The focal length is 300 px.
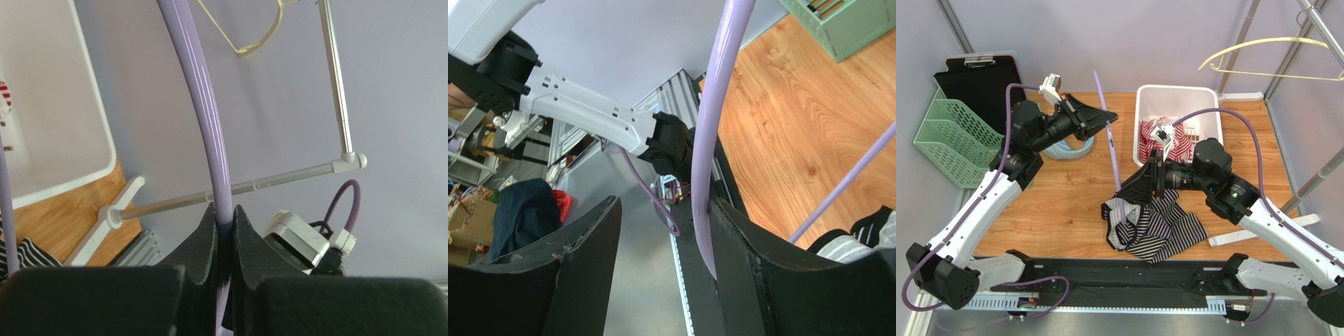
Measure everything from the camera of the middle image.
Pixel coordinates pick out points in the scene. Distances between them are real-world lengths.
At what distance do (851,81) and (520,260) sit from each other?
537mm

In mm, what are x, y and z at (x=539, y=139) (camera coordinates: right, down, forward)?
(-850, -178, 1902)

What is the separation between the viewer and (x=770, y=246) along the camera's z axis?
0.082 meters

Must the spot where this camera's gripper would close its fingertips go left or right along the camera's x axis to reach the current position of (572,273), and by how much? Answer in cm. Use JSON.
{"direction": "left", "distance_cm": 2.1}

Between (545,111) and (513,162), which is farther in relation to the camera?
(513,162)

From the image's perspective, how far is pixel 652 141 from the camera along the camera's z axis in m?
0.462

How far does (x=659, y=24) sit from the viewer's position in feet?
2.200

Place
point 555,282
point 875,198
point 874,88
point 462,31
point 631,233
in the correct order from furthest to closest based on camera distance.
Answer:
point 631,233 → point 874,88 → point 875,198 → point 462,31 → point 555,282

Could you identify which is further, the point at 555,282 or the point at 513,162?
the point at 513,162

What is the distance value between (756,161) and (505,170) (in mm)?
3920

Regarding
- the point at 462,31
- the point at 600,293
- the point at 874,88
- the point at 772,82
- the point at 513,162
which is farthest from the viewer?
the point at 513,162

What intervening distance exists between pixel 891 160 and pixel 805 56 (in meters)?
0.250

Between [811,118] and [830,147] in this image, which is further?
[811,118]

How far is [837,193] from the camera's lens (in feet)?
1.326

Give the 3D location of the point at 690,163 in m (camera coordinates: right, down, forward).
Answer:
(0.034, -0.007, 0.555)

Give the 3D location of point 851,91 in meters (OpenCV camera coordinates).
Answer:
(0.277, -0.119, 0.467)

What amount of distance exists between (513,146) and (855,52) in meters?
1.349

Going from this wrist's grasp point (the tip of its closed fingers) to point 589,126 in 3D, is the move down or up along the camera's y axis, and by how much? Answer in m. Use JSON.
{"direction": "up", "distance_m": 0.078}

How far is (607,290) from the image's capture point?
0.394ft

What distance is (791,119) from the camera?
1.684 ft

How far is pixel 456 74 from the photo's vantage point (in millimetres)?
350

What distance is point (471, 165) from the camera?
3964 mm

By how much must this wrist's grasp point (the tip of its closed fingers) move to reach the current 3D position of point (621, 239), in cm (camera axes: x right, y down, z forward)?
(-10.4, 13.9, 49.9)

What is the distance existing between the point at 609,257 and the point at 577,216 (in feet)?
2.327

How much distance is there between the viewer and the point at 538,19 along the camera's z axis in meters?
0.614

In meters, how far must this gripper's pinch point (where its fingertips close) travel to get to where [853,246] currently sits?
0.242

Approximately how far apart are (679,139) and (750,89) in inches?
8.43
